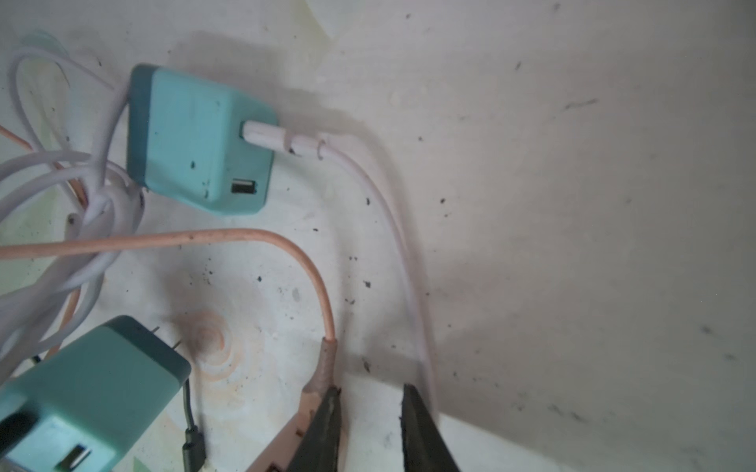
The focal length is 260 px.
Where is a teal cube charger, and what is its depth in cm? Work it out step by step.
Pixel: (192, 159)
Opposite edges: (181, 201), (213, 82)
Apparent span = √((213 − 181)² + (201 − 82)²) = 123 px
Real span ≈ 3.9 cm
Depth = focal length × real span / apparent span = 260 × 3.9 / 123 = 8.2 cm
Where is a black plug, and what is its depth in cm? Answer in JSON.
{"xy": [192, 449], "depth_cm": 14.4}
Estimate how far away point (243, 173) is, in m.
0.094
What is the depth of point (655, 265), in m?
0.071
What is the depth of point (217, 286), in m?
0.128
